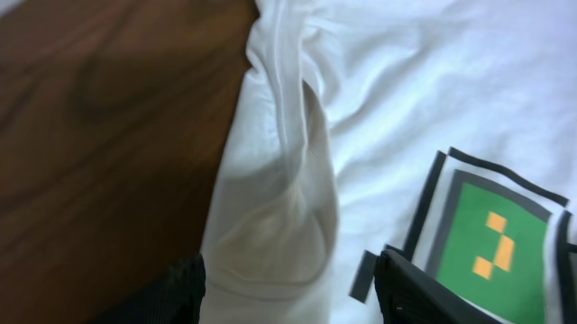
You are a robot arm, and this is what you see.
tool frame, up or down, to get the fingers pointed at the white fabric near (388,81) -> up
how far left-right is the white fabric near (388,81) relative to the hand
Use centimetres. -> right: 6.4
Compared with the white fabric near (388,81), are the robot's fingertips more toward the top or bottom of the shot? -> bottom
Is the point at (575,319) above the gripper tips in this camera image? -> no
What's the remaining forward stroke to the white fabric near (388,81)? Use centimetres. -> 12.5
